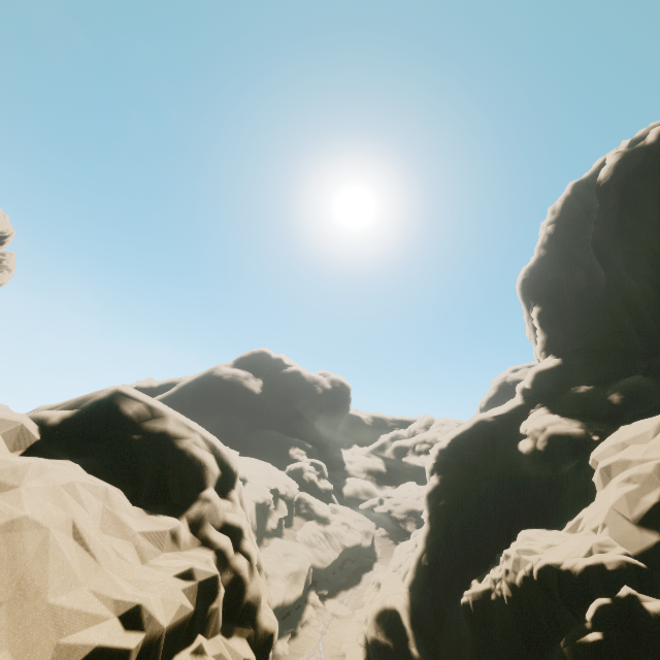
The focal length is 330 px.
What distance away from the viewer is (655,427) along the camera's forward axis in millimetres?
16656

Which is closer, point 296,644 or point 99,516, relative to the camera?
point 99,516

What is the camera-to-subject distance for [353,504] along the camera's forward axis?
77.1 m

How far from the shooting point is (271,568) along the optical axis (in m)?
30.4

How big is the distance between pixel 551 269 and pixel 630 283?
612 centimetres

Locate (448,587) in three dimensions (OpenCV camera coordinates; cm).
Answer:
(804, 1752, 2247)

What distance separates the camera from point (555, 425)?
72.6 feet

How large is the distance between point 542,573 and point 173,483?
1730 cm

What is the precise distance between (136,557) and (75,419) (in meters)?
2.90

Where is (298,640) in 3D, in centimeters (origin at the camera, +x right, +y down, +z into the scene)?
(-256, 2535, 2691)

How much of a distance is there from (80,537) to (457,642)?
1017 inches

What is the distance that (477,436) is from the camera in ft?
90.1

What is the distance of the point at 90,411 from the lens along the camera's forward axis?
6.12 metres

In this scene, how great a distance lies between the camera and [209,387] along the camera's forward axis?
73062mm

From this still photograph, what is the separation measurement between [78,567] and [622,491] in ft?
67.7

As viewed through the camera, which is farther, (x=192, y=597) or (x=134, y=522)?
(x=134, y=522)

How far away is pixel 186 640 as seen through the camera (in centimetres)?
430

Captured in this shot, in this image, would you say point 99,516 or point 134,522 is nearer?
point 99,516

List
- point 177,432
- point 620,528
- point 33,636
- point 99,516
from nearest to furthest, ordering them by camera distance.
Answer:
point 33,636, point 99,516, point 177,432, point 620,528

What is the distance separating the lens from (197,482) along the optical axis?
6711 mm

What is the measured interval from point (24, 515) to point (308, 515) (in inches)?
1890

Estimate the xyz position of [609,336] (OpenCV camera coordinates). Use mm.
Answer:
(22656, 542, 26703)

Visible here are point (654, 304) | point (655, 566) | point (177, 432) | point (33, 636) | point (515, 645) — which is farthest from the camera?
point (654, 304)
